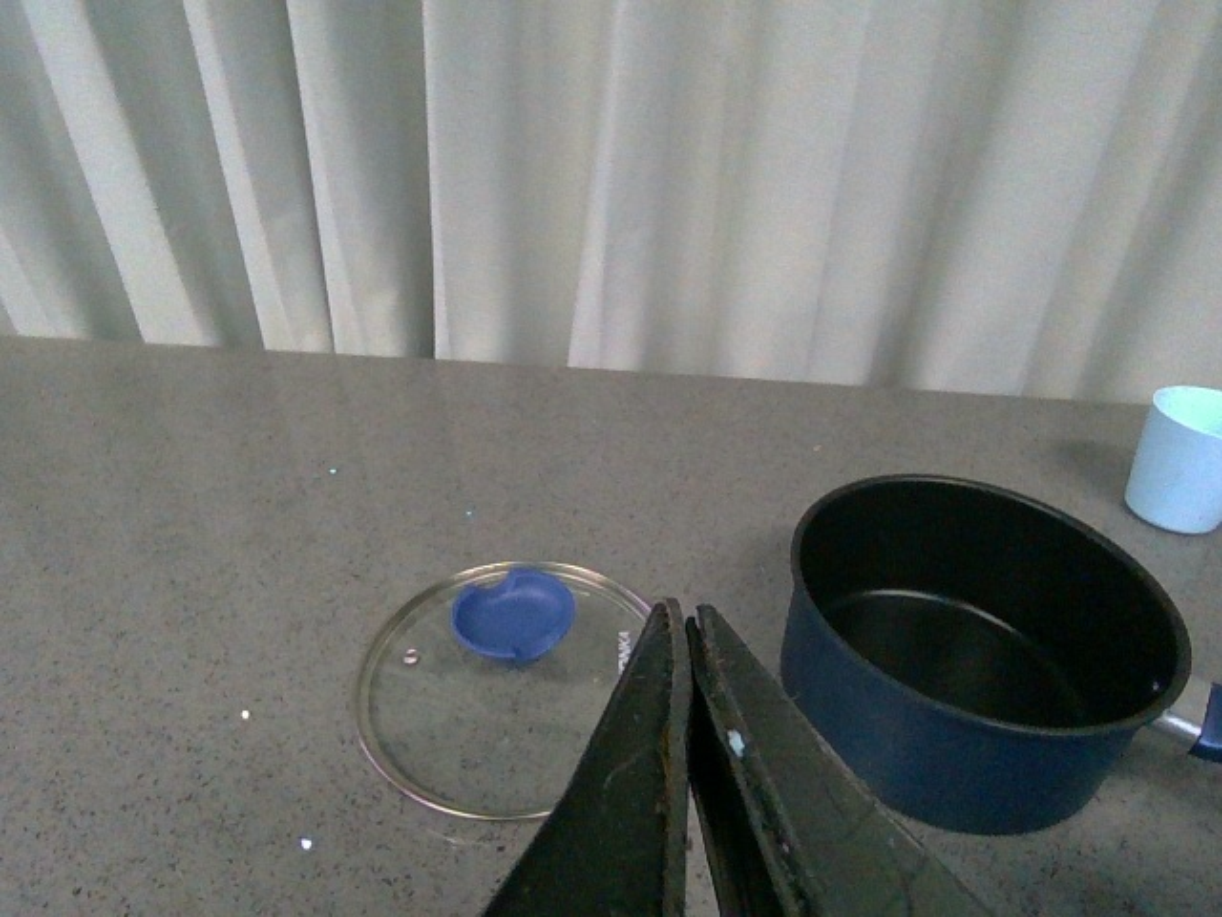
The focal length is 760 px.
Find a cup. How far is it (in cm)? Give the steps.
Pixel: (1173, 491)
Edge pixels: (1173, 386), (1173, 530)
Span in the image = 530 − 386 = 144 px
True span ≈ 9.8 cm
Depth = focal length × true span / span in the image = 760 × 9.8 / 144 = 51.7 cm
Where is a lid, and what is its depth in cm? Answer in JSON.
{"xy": [482, 736], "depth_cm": 36.7}
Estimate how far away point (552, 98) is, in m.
0.607
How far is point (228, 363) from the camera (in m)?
0.734
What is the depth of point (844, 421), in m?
0.642
